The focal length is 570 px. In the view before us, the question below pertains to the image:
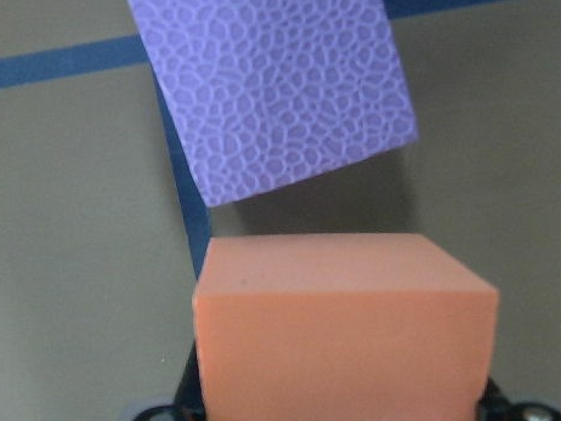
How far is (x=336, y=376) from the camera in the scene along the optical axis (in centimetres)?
11.5

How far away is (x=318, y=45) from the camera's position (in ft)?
0.46

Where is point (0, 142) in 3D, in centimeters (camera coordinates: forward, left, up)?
(20.8, 10.1, 2.5)

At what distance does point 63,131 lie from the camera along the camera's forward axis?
20.7 centimetres

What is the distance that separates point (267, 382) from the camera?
0.12 meters

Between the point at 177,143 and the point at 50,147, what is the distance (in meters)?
0.05

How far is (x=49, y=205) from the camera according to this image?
0.21 metres

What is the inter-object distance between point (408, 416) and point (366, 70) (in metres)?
0.08

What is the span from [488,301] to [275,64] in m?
0.07

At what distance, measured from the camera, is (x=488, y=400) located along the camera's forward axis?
11.5 centimetres

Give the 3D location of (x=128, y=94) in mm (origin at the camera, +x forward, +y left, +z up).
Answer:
(205, 54, 42)

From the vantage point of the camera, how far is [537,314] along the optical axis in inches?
8.87

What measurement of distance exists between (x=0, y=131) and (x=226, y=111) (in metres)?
0.11

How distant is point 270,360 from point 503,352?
0.15 m

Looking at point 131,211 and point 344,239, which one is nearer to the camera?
point 344,239

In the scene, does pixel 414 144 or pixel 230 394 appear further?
pixel 414 144

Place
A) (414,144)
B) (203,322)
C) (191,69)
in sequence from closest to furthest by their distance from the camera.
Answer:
(203,322) → (191,69) → (414,144)

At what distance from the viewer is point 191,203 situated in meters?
0.21

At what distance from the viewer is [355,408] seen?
0.381 feet

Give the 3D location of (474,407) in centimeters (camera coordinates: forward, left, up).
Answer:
(11.6, -4.0, -4.1)

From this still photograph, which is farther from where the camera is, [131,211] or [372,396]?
[131,211]

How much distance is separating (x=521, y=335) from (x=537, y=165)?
2.72 inches

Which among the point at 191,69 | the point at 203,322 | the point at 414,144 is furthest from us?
the point at 414,144
